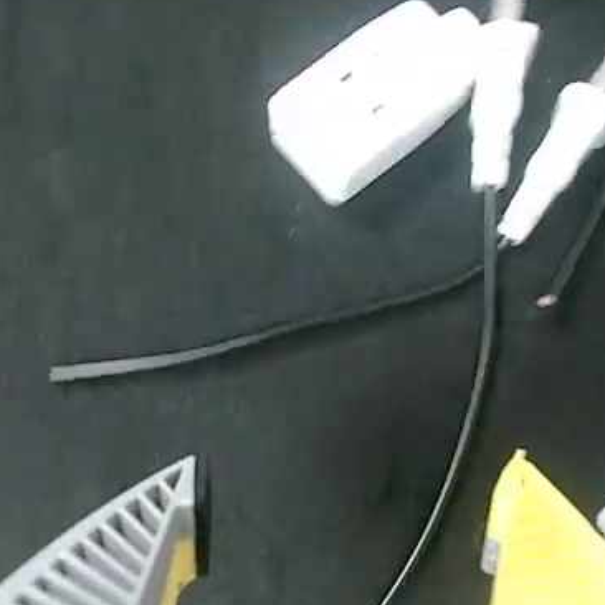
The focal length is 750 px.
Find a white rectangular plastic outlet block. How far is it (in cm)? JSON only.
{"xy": [394, 83], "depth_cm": 18.8}
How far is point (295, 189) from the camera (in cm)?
20.5
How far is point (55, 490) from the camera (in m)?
0.195
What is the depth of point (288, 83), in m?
0.210
